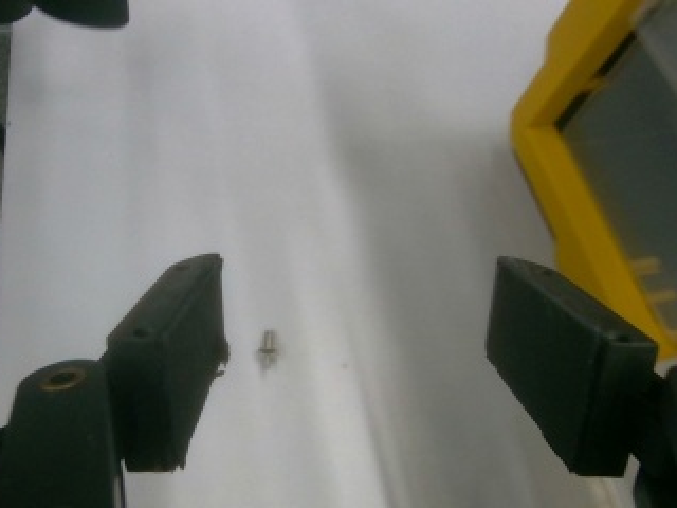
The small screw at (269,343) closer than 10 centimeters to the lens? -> no
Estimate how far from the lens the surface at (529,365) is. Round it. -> approx. 9 centimeters
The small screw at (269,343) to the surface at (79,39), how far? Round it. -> approx. 20 centimeters
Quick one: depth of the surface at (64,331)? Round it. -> approx. 19 centimeters
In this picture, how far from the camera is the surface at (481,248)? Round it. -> approx. 23 centimeters
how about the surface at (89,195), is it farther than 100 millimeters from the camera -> yes
